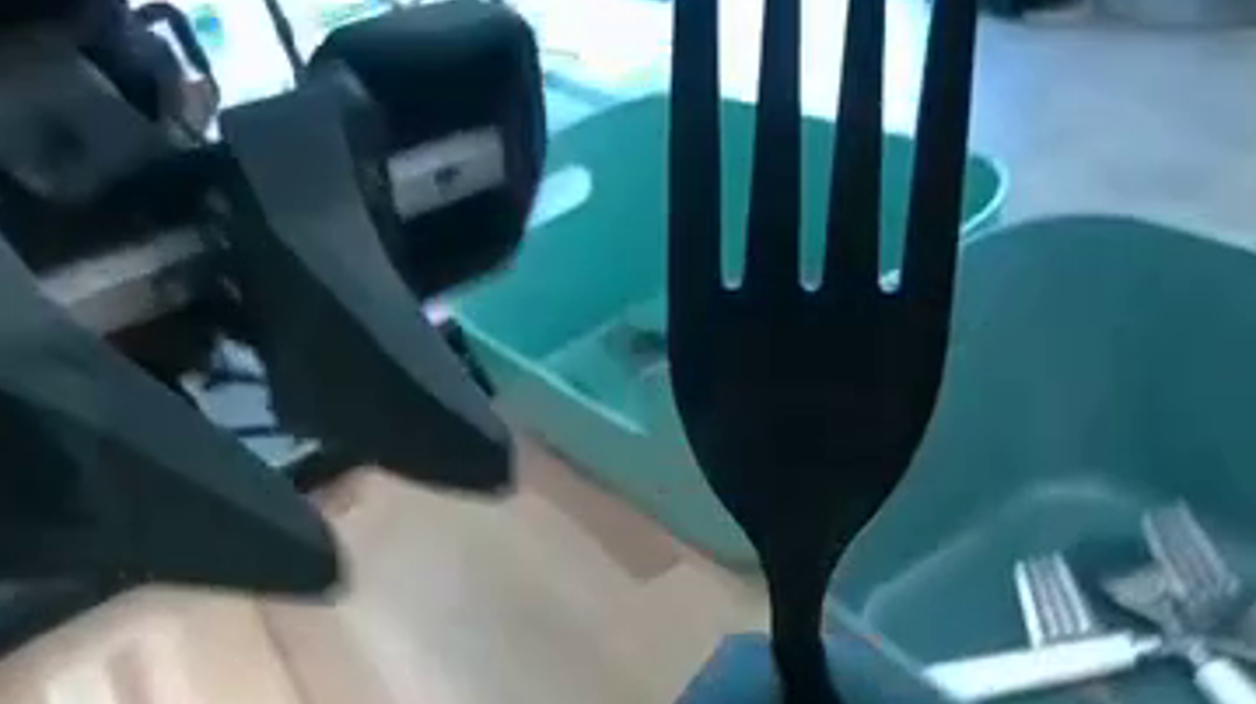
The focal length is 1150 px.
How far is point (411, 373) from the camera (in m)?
0.156
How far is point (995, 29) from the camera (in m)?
3.310
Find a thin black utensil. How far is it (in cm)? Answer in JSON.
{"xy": [809, 362], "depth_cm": 9.8}
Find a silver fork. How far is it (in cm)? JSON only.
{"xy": [1051, 600], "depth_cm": 42.3}
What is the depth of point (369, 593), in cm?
53.1
